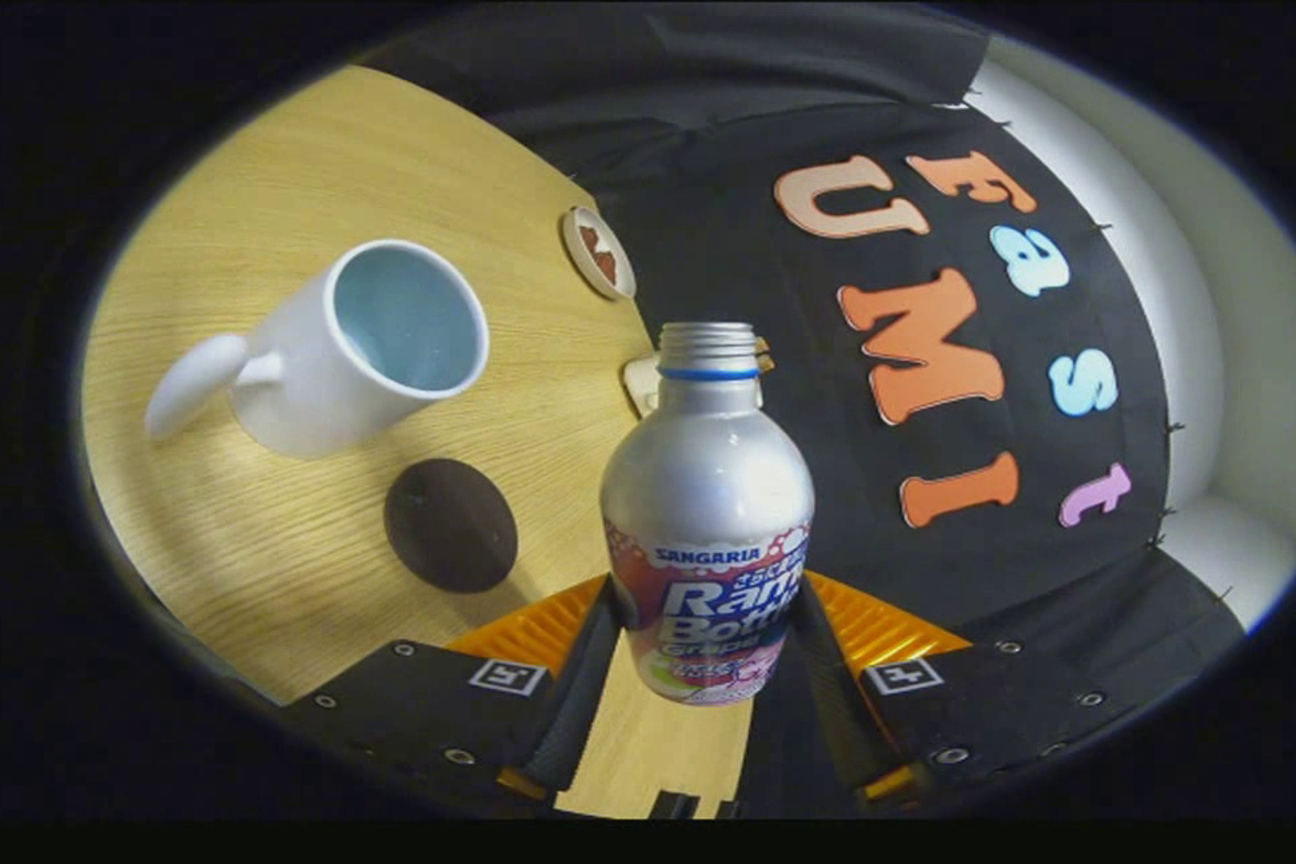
required jaw opening for the bottle	2.4 inches
estimated depth of the bottle	4.3 inches
